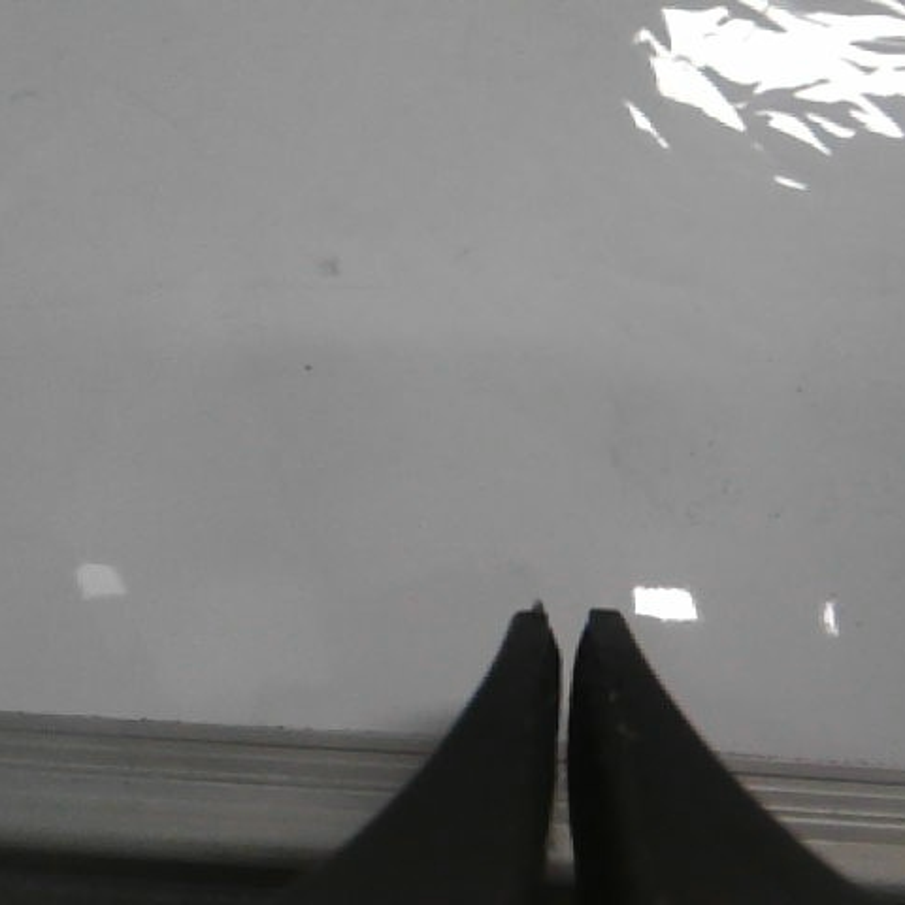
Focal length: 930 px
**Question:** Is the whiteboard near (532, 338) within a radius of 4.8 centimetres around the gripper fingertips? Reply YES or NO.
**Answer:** NO

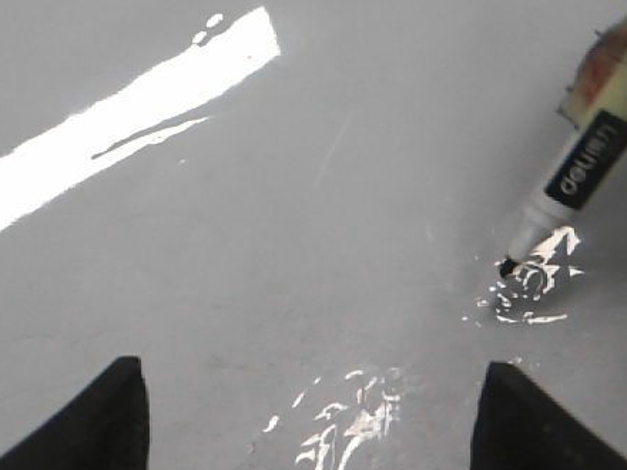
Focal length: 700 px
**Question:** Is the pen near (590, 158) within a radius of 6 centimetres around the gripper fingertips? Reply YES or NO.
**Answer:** NO

